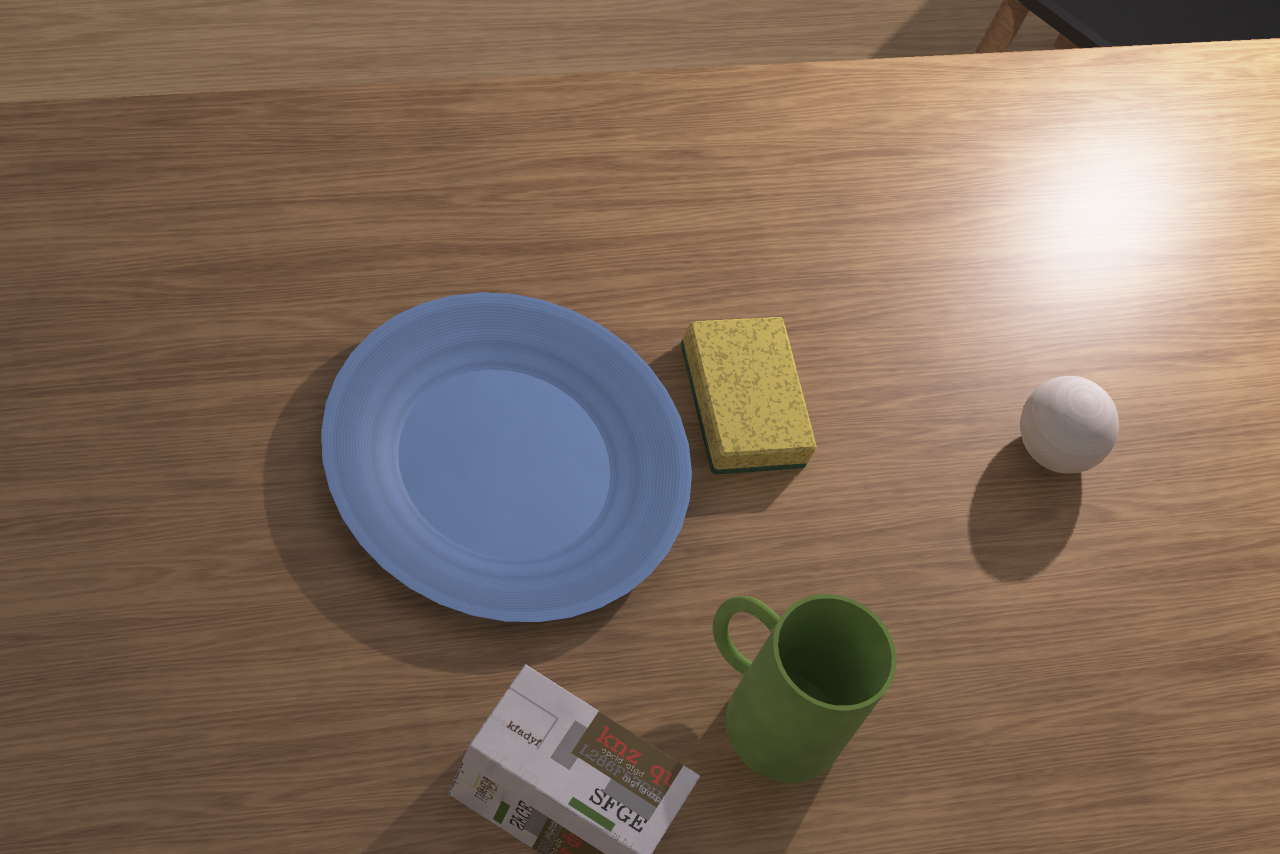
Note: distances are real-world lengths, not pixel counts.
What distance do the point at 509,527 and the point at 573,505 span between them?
47 millimetres

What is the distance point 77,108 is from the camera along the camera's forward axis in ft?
6.193

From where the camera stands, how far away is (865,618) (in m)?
1.708

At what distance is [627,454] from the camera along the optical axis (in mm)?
1843

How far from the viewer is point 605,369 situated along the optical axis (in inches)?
73.47

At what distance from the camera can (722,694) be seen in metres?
1.780

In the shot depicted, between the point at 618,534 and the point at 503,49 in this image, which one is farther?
the point at 503,49

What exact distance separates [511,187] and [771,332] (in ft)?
0.690

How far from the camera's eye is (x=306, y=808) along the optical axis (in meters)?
1.676

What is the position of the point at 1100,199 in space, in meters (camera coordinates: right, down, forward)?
(0.339, -0.167, 2.056)

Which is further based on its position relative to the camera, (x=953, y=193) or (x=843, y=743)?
(x=953, y=193)

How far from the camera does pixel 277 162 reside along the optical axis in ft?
6.245

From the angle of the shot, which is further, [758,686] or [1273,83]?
[1273,83]

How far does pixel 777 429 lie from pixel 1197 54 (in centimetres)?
53.3

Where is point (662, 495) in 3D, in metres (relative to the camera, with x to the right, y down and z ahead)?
(0.015, 0.045, 1.826)

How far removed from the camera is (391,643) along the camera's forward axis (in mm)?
1744

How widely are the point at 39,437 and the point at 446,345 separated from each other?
27.3 cm
